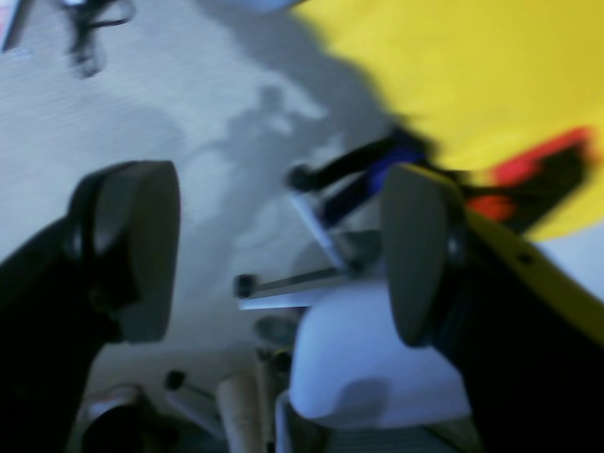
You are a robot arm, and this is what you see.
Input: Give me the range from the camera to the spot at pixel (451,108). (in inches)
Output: about 8 in
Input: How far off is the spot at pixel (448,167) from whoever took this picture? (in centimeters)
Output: about 22 cm
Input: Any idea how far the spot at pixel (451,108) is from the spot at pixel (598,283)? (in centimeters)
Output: about 16 cm
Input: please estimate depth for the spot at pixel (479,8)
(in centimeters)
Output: about 18 cm
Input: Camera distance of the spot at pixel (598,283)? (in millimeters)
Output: about 281 mm
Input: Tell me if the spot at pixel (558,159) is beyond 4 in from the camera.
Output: yes
